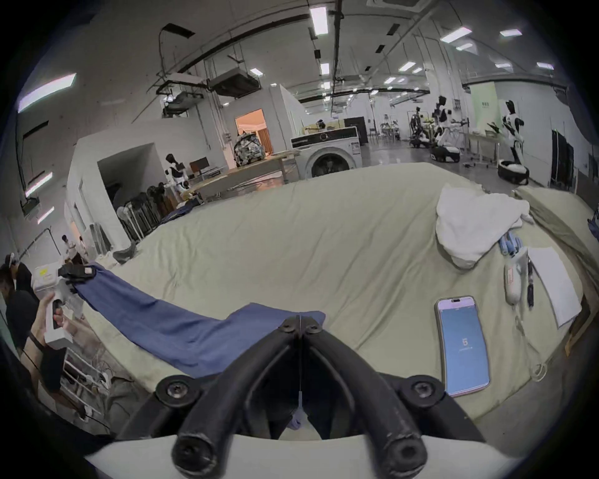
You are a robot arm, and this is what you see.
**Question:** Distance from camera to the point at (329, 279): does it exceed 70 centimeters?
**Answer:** No.

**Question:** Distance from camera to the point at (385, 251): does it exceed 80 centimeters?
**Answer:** No.

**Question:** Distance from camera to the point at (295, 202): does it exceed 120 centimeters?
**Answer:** No.

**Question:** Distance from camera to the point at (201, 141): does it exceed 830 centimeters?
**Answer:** No.

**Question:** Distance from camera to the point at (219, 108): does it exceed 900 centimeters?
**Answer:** No.

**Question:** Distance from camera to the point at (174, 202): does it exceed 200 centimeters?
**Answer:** Yes.

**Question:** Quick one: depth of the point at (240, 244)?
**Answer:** Approx. 53.5 centimeters.

